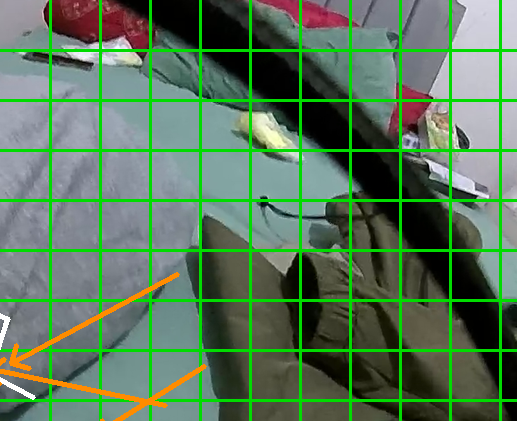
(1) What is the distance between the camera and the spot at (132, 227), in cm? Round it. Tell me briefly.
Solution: Somewhere near 25 cm.
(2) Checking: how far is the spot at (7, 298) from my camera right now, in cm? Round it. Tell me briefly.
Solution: Somewhere near 15 cm.
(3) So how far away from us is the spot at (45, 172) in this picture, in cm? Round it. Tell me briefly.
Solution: About 19 cm.
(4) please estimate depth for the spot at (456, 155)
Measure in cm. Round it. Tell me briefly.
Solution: Estimated at 134 cm.
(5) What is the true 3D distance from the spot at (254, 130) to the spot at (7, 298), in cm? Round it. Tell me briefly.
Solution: 69 cm
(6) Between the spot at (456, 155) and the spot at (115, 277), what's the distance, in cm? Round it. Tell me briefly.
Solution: The distance is about 136 cm.
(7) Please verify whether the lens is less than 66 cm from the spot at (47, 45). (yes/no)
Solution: No.
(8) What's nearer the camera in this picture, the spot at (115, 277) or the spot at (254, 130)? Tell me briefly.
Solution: The spot at (115, 277) is closer.
